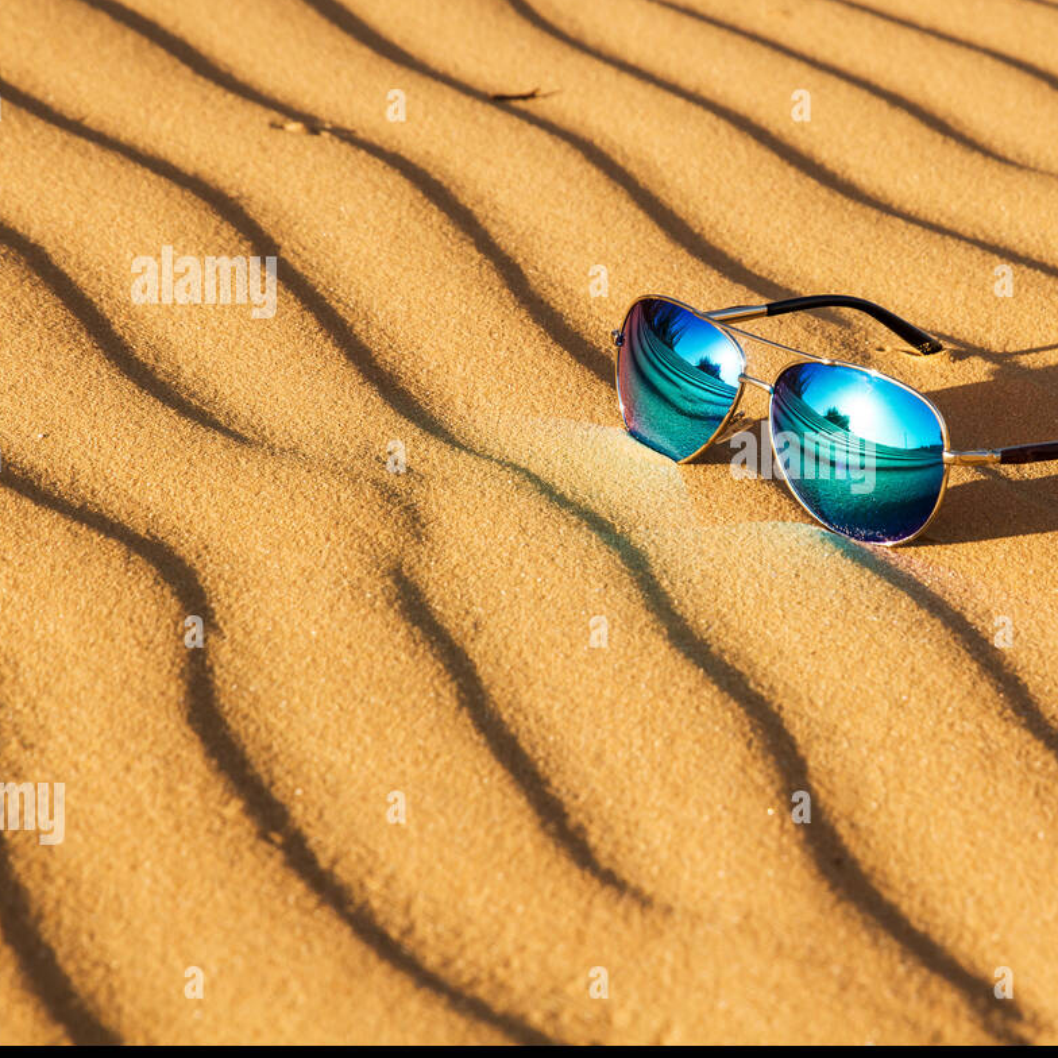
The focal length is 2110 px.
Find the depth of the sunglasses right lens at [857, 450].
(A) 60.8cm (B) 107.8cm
A
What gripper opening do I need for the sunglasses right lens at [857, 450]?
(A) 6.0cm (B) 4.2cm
A
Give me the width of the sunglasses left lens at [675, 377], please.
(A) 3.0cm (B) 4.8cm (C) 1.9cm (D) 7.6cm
B
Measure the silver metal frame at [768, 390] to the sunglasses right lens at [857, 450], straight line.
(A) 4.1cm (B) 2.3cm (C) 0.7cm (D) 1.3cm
A
